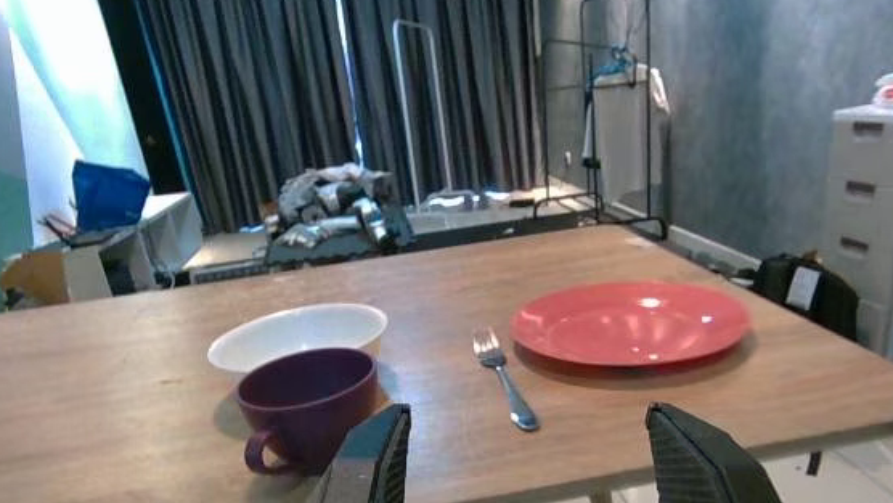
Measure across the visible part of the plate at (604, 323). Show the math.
Actual span ~ 21.4 cm
Edge pixels: (511, 323), (749, 323)
Span in pixels = 749 - 511 = 238 px
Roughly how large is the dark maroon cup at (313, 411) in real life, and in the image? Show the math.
Actual span ~ 8.3 cm
Edge pixels: (244, 416), (374, 407)
Span in pixels = sqrt((374 - 244)**2 + (416 - 407)**2) = 130 px
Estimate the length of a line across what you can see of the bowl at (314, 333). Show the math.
Actual span ~ 17.0 cm
Edge pixels: (210, 348), (386, 324)
Span in pixels = sqrt((386 - 210)**2 + (348 - 324)**2) = 178 px
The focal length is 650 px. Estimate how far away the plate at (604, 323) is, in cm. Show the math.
Depth = focal length * actual span / span in pixels = 650 * 21.4 / 238 = 58.4 cm
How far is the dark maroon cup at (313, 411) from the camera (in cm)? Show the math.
Depth = focal length * actual span / span in pixels = 650 * 8.3 / 130 = 41.5 cm
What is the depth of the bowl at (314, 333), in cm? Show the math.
Depth = focal length * actual span / span in pixels = 650 * 17.0 / 178 = 62.1 cm
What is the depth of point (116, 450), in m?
0.529
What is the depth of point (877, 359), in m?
0.513
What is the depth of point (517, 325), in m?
0.633
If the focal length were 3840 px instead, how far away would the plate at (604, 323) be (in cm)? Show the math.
Depth = focal length * actual span / span in pixels = 3840 * 21.4 / 238 = 345.3 cm
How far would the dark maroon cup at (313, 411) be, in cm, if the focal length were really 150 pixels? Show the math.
Depth = focal length * actual span / span in pixels = 150 * 8.3 / 130 = 9.6 cm
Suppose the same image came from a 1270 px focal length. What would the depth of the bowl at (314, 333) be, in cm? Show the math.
Depth = focal length * actual span / span in pixels = 1270 * 17.0 / 178 = 121.3 cm
